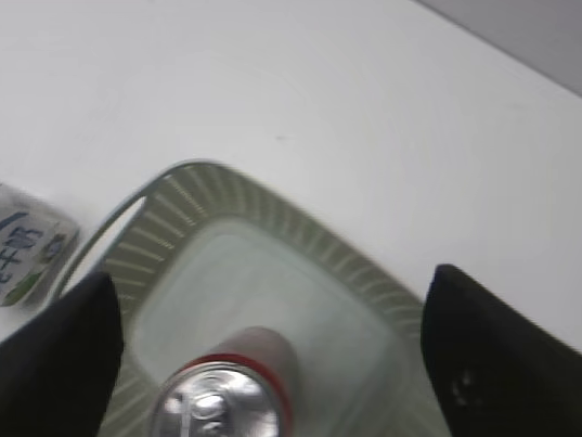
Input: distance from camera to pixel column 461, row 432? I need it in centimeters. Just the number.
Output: 10.7
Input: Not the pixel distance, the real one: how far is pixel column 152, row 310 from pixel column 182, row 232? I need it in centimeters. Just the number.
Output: 5.5
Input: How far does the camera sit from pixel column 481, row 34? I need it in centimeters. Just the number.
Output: 35.4
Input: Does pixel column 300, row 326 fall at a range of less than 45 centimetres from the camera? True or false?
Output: True.
